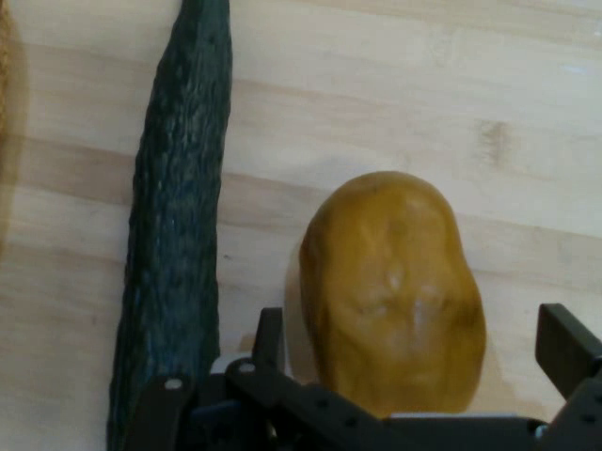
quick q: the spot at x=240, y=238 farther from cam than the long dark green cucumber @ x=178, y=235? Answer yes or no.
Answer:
Yes
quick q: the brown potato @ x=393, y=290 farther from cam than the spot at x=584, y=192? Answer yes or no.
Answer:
No
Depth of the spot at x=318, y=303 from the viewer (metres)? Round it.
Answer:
About 0.19 metres
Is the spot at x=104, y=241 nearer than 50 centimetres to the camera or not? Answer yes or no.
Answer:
Yes
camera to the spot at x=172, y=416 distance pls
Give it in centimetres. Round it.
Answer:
About 11 centimetres
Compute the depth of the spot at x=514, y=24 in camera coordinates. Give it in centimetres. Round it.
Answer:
About 27 centimetres
